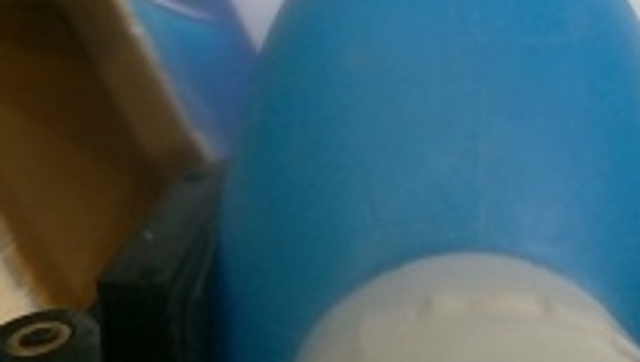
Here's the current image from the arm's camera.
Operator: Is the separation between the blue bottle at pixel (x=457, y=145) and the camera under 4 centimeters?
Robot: No.
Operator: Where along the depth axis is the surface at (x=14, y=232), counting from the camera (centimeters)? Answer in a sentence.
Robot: The surface at (x=14, y=232) has a depth from the camera of 28.8 centimeters.
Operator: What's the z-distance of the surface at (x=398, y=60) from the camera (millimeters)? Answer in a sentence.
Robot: The estimated depth of the surface at (x=398, y=60) from the camera is 80 millimeters.
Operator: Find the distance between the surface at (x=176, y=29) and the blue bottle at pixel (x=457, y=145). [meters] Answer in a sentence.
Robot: The Euclidean distance from the surface at (x=176, y=29) to the blue bottle at pixel (x=457, y=145) measures 0.232 meters.
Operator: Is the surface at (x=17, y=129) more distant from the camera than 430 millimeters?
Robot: No.
